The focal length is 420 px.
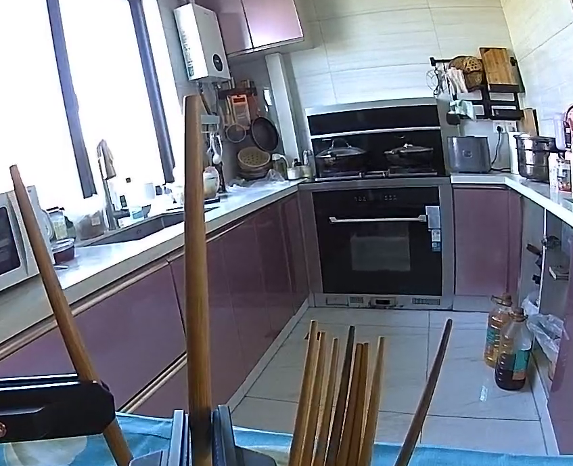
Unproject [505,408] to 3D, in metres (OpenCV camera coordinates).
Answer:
(0.928, 0.630, 1.413)

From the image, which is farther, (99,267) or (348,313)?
(348,313)

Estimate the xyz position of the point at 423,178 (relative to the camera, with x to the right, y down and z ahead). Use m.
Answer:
(0.760, -0.322, 2.213)

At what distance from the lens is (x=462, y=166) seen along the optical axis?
7.353 feet

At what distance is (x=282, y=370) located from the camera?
1888 millimetres

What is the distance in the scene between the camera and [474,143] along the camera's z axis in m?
2.19

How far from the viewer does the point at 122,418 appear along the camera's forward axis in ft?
1.39

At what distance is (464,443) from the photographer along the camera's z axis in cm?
126.6

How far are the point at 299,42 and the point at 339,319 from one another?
1763 millimetres

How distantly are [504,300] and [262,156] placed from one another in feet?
5.86

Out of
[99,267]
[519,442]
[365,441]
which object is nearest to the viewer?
[365,441]

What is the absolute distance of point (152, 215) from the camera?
1841mm

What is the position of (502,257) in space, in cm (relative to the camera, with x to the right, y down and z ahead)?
(124.3, 7.1, 215.2)

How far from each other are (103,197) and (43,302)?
0.94 metres

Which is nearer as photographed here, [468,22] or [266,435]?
[266,435]

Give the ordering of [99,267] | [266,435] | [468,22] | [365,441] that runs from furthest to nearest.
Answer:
[468,22], [99,267], [266,435], [365,441]

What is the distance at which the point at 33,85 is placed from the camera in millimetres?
1488

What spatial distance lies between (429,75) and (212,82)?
1440 millimetres

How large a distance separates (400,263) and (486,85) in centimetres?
136.5

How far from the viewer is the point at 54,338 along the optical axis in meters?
0.75

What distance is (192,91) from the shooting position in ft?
8.06

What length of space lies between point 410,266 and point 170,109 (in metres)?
1.67

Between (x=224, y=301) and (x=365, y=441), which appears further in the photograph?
(x=224, y=301)
